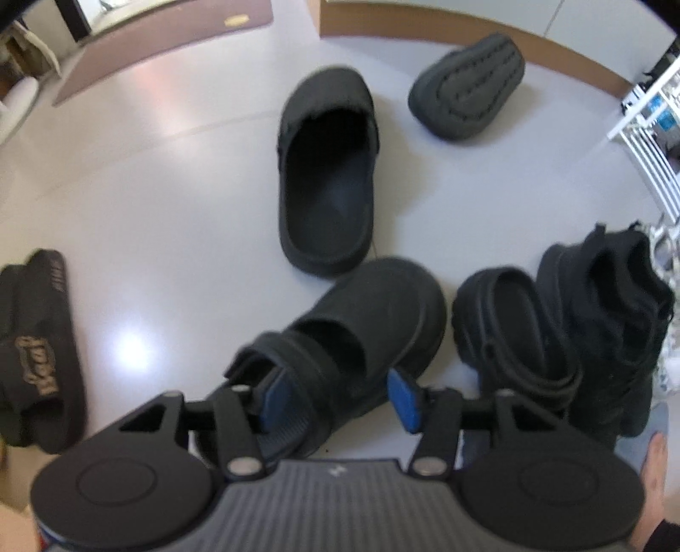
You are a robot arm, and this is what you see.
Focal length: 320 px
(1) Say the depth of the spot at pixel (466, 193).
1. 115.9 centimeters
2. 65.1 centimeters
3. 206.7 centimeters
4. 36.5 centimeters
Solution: 4
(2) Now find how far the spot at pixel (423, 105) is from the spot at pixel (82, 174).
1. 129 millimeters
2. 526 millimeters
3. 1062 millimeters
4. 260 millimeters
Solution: 2
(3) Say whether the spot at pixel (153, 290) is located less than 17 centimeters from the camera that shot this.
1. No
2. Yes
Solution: 1
